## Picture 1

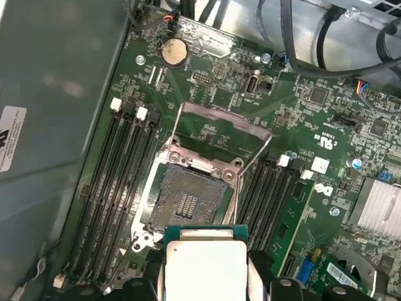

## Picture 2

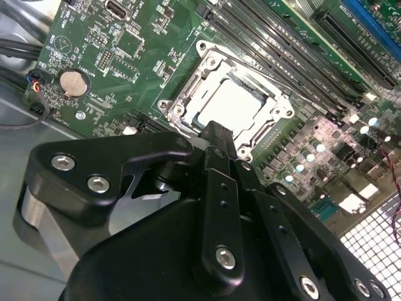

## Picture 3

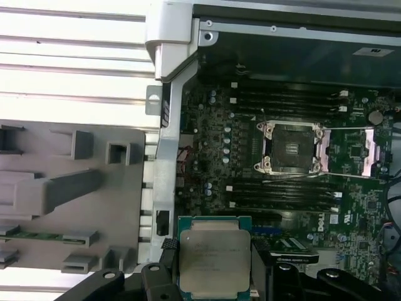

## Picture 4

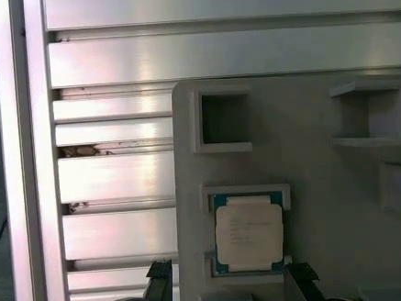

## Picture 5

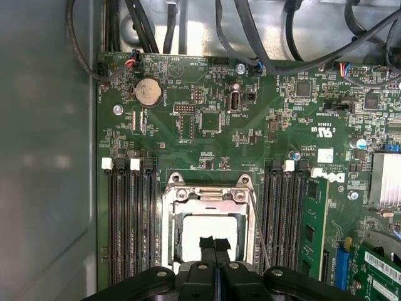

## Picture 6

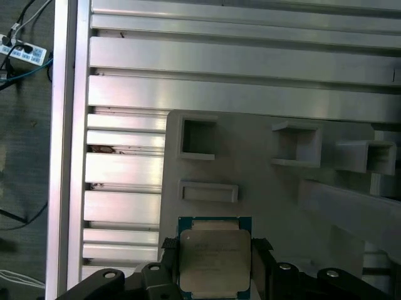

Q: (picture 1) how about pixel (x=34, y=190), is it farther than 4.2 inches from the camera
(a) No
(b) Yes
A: (b)
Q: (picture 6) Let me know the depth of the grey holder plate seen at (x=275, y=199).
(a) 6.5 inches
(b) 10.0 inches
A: (b)
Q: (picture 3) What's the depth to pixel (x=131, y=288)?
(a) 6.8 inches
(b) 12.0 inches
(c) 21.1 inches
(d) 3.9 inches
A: (d)
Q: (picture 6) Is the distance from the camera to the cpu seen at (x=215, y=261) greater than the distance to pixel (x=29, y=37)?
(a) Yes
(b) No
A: (b)
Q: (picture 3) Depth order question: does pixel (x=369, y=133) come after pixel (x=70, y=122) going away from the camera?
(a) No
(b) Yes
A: (a)
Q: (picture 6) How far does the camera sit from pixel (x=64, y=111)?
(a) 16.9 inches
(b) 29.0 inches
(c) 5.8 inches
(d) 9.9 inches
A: (d)
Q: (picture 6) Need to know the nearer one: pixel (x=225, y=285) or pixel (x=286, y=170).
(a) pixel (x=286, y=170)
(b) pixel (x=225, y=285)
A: (b)
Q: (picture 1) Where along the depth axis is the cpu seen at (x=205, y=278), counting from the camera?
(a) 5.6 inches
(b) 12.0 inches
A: (a)
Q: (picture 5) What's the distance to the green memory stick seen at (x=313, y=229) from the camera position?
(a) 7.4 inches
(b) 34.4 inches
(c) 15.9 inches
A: (a)
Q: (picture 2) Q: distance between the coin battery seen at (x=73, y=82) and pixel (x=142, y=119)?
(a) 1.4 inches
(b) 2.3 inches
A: (b)
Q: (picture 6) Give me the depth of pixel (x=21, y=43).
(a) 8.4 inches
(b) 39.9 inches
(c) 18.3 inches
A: (b)
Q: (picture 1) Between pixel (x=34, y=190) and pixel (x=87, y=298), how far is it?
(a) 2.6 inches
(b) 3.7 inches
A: (b)
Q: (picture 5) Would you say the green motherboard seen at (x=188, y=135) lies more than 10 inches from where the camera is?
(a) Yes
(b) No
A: (b)
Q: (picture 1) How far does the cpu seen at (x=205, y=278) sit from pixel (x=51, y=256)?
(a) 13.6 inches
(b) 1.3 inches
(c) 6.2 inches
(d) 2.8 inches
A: (c)
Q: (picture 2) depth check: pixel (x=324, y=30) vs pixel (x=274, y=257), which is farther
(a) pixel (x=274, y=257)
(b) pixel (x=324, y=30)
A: (b)
